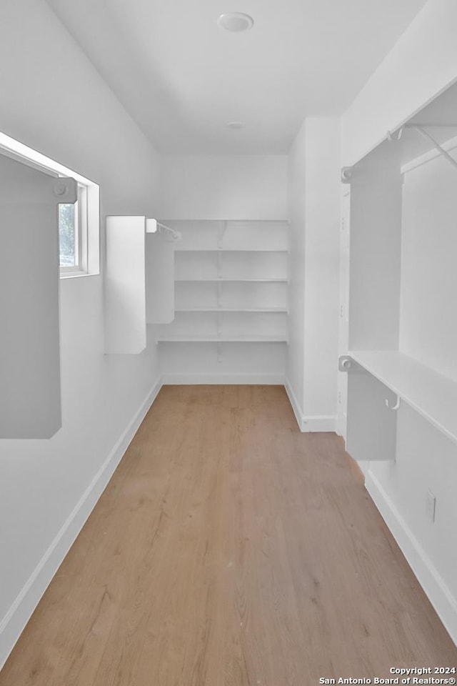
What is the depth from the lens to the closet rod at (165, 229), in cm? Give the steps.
Opposite edges: (145, 225), (180, 234)
True size across the line of sight ≈ 24.5 cm
Apparent size = sqrt((180 - 145)^2 + (234 - 225)^2) = 36 px
Focal length ≈ 550 px
Distance from the camera = focal length * true size / apparent size = 550 * 24.5 / 36 = 374.3 cm
